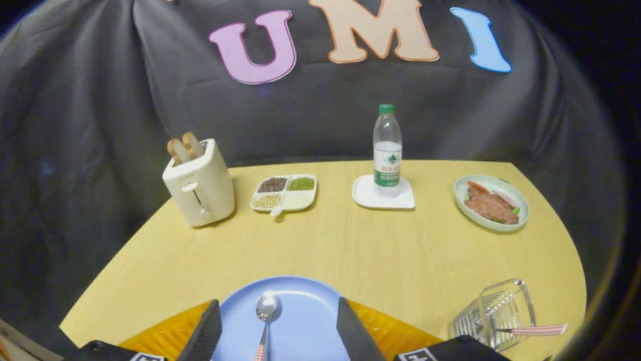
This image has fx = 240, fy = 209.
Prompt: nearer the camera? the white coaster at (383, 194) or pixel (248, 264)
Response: Pixel (248, 264).

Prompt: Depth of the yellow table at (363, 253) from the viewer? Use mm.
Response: About 399 millimeters.

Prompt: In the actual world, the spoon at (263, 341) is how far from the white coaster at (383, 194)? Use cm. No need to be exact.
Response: About 44 centimeters.

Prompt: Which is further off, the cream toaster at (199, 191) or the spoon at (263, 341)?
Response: The cream toaster.

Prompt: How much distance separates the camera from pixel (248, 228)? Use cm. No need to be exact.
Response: About 50 centimeters.

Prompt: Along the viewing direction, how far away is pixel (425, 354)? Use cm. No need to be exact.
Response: About 6 centimeters.

